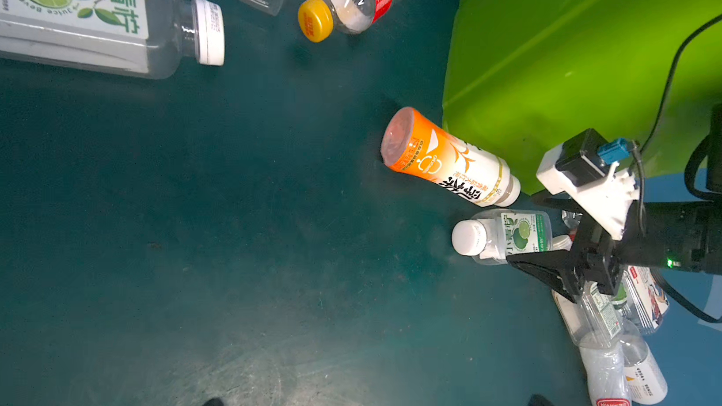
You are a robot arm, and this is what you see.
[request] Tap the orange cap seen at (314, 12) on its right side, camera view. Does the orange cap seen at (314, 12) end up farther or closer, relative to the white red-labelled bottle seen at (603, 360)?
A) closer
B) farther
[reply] B) farther
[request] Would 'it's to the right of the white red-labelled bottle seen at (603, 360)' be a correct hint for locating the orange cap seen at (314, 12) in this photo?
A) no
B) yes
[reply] A) no
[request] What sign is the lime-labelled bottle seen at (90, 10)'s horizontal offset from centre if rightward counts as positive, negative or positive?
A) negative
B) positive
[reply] A) negative
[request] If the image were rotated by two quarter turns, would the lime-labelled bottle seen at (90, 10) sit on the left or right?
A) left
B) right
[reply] B) right
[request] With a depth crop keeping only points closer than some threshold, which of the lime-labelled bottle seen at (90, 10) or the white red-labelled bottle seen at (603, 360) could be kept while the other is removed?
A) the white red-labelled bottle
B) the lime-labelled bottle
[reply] B) the lime-labelled bottle
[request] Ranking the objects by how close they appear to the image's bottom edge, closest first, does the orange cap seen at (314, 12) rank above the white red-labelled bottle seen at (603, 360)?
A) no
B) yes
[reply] A) no
